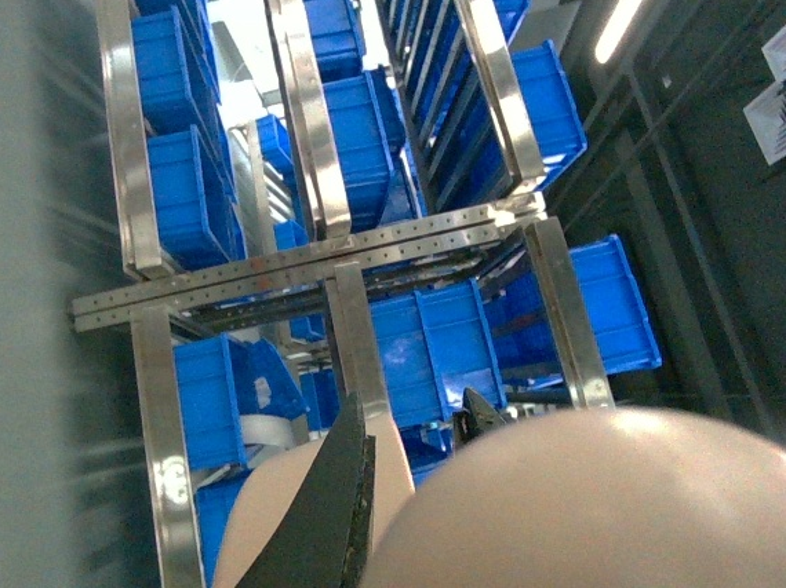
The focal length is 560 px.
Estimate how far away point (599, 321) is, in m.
1.466
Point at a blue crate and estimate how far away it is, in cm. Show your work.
Location: (337, 37)
Endpoints: (311, 29), (356, 19)
Apparent span = sqrt((356 - 311)**2 + (29 - 19)**2) = 46 px
Real span ~ 14.9 cm
Distance from the camera = focal length * real span / apparent span = 560 * 14.9 / 46 = 181.4 cm
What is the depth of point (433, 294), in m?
1.516
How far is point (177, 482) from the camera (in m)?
1.439
